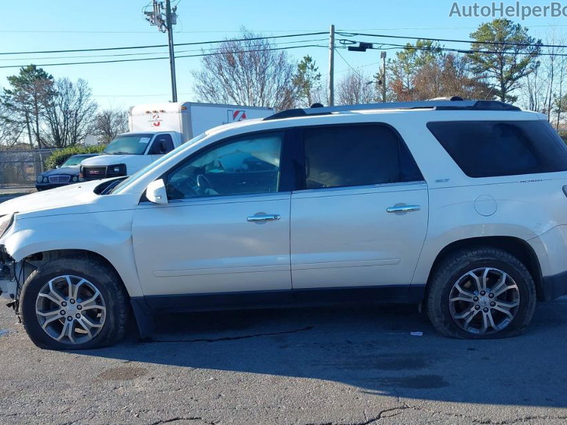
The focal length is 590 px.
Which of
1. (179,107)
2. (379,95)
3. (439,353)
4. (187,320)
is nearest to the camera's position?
(439,353)

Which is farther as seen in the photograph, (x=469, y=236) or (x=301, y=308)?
(x=301, y=308)

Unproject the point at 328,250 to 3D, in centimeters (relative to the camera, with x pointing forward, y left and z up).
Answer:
(484, -38, -32)

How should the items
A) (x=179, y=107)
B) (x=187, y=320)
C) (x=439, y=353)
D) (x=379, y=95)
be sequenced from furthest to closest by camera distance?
(x=379, y=95)
(x=179, y=107)
(x=187, y=320)
(x=439, y=353)

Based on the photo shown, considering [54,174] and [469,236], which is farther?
[54,174]

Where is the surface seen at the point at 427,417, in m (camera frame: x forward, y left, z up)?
(3.67, -0.92, -1.31)

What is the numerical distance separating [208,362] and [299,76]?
135 ft

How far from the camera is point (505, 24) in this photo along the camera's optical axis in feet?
142

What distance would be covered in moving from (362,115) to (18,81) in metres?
57.5

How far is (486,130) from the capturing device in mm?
5110

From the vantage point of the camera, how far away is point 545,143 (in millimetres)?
5114

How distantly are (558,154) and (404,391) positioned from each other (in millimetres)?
2588

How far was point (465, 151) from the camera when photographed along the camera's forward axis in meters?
5.02

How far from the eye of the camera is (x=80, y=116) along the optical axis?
184ft

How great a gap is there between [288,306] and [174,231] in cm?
117

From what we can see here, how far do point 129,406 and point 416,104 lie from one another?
3.51 meters

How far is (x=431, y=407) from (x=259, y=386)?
121 cm

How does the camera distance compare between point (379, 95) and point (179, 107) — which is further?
point (379, 95)

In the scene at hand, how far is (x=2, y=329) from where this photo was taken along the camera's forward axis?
18.6 ft

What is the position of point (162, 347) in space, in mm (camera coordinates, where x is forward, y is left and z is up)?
(5062, 1043, -1168)

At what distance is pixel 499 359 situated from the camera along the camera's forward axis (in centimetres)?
452

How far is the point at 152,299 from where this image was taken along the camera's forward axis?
4.96 m

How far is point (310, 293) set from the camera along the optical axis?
4955 millimetres
